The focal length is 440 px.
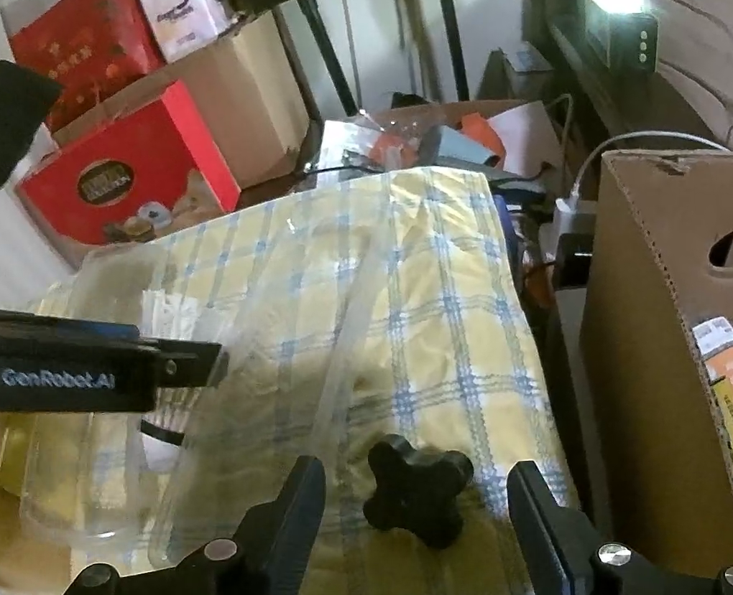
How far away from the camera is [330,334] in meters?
0.224

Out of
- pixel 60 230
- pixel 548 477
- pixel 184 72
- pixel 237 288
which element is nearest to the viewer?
pixel 548 477

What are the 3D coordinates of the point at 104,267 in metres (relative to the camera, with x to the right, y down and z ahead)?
(-0.238, -0.034, 0.351)

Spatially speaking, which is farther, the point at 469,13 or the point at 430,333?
the point at 469,13

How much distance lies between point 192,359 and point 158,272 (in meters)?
0.181

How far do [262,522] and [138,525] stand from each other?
0.152m

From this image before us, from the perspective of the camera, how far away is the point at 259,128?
0.659 meters

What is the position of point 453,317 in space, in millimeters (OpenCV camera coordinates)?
(41, 9, 207)

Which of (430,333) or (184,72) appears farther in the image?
(184,72)

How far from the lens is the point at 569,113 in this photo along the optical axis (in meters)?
0.552

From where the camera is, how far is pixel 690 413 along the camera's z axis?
0.333 ft

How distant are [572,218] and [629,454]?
31.4cm

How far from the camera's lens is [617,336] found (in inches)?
7.12

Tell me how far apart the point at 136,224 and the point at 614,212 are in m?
0.691

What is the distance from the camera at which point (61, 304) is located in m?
0.340

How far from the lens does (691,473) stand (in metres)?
0.097

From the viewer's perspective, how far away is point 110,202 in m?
0.617

